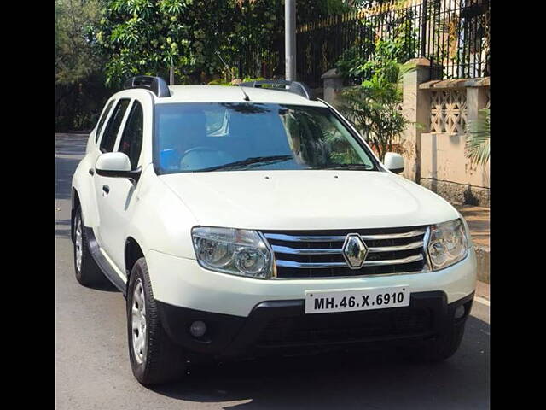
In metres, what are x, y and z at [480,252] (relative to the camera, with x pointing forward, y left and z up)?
(7.62, -1.96, -0.45)

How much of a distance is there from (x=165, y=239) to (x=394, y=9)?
10.0 metres

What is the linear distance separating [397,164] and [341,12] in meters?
10.8

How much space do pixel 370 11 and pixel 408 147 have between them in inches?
114

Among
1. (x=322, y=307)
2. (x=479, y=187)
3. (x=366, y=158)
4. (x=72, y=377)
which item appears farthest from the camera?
(x=479, y=187)

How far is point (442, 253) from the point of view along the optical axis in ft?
14.8

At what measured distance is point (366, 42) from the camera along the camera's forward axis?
14.4 metres

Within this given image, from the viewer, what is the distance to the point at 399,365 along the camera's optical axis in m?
5.03

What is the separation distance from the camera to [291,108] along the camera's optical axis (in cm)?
593

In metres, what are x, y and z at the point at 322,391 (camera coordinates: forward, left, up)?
(4.57, -0.28, -1.05)

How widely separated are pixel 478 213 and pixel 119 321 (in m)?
5.94

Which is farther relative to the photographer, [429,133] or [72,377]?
[429,133]

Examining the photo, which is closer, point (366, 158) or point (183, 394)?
point (183, 394)

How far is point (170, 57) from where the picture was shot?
16750 mm

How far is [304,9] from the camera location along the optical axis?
17438 mm

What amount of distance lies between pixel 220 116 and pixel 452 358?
224cm

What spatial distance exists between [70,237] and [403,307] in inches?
246

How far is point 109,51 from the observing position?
1773 cm

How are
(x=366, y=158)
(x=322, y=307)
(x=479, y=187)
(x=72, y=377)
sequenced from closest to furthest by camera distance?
(x=322, y=307) → (x=72, y=377) → (x=366, y=158) → (x=479, y=187)

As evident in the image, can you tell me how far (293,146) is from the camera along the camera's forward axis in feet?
18.4

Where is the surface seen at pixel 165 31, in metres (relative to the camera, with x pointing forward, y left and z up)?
(16.97, 2.26, 3.64)

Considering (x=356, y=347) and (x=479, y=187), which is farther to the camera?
(x=479, y=187)

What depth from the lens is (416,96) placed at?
12.4 metres
